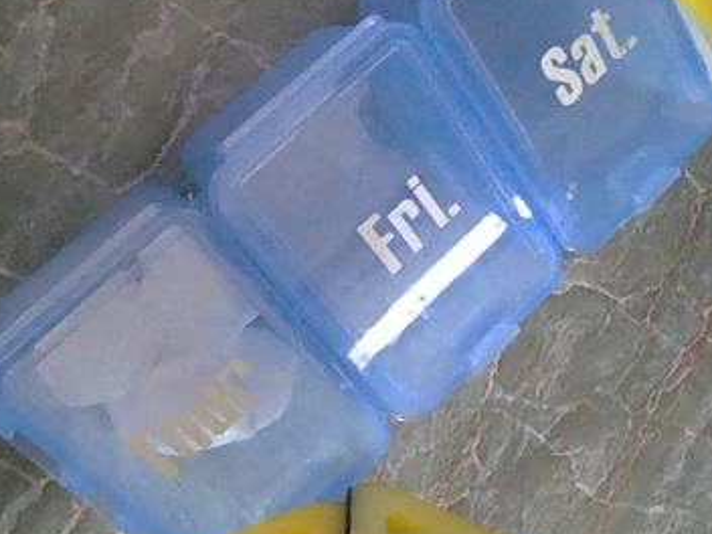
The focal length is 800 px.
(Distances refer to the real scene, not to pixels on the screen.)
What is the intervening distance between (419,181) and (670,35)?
0.119 ft

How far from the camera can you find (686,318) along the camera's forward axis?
139 millimetres

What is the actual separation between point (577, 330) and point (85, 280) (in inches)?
3.20

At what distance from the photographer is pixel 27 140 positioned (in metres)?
0.089

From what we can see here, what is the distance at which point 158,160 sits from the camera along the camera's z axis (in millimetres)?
95

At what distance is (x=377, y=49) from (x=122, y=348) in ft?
0.129

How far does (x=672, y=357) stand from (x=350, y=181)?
3.28 inches

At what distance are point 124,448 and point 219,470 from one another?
1.1 centimetres

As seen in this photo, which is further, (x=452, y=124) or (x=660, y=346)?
(x=660, y=346)

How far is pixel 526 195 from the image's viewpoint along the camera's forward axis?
9.3cm

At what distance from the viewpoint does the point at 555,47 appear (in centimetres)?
8.8

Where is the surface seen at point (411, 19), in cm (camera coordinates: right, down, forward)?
(0.6, -2.6, 8.3)

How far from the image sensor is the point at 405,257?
8.8cm

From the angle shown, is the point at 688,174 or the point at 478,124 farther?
the point at 688,174

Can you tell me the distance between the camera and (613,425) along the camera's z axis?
139 millimetres

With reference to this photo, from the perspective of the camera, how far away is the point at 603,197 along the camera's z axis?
9.6cm

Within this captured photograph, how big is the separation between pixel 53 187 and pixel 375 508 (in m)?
0.051

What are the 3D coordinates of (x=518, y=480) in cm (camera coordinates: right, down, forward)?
(2.7, 3.5, 13.4)

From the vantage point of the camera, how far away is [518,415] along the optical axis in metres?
0.129

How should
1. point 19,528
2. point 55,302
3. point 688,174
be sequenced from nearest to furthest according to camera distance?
point 55,302 → point 19,528 → point 688,174

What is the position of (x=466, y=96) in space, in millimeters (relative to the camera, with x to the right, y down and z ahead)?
(12, -19, 86)

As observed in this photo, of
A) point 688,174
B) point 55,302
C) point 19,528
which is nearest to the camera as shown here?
point 55,302
